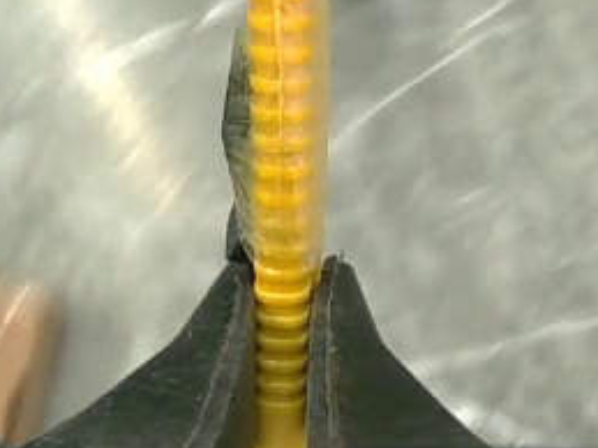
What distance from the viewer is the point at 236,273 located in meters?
0.135

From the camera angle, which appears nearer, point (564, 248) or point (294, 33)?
point (294, 33)

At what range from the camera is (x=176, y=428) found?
0.083m

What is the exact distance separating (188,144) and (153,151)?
0.056 ft

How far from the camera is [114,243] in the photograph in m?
0.431

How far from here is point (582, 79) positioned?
0.474m

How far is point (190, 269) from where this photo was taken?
0.434m

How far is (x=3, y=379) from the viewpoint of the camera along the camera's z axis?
357 mm

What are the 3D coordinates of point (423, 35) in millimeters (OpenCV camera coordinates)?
(65, -98, 465)

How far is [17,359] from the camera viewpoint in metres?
0.359

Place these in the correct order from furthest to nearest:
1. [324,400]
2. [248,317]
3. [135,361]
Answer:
[135,361] > [248,317] > [324,400]

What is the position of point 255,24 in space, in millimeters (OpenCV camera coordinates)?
(-5, -24, 106)

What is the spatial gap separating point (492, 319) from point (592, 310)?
0.053 m

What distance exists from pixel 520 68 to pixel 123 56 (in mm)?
204

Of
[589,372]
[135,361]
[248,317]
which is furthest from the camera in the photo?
[589,372]

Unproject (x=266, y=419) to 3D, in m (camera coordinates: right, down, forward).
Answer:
(-0.004, 0.023, 0.107)

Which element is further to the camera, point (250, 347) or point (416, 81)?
point (416, 81)

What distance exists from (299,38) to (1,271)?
347 mm

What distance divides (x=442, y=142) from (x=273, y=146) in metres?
0.355

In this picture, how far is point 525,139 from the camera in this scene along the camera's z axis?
46.5 cm

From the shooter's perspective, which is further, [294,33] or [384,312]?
[384,312]

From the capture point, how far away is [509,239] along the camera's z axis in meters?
0.457

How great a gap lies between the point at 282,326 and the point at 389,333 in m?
0.325
